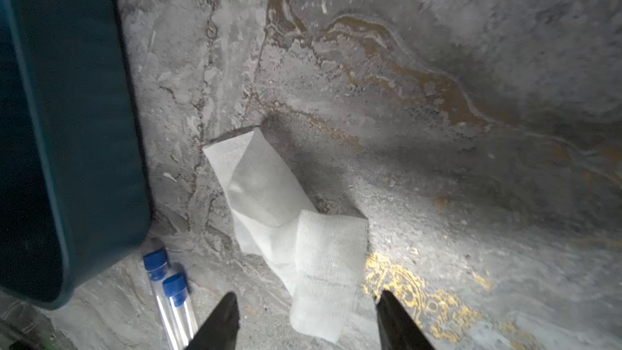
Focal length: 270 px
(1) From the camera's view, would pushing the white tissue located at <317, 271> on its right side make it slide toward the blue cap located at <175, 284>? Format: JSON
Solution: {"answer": "yes"}
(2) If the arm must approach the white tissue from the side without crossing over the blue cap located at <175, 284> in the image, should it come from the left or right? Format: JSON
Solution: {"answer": "right"}
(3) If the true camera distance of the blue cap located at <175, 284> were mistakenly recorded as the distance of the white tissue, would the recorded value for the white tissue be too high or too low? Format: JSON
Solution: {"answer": "too high"}
